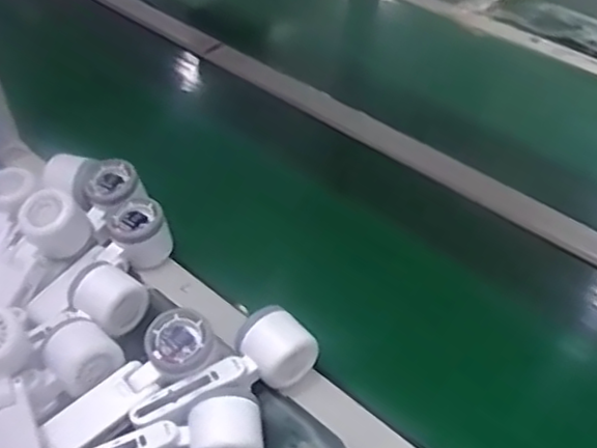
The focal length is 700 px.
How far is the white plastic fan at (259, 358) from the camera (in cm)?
59.8
